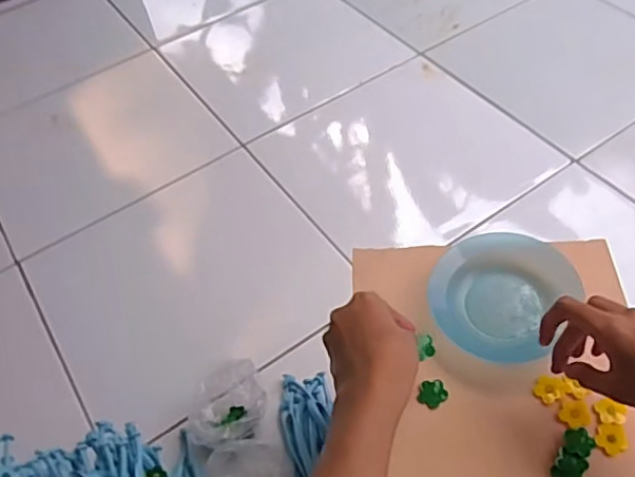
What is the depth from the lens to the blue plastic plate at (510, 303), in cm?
54.5
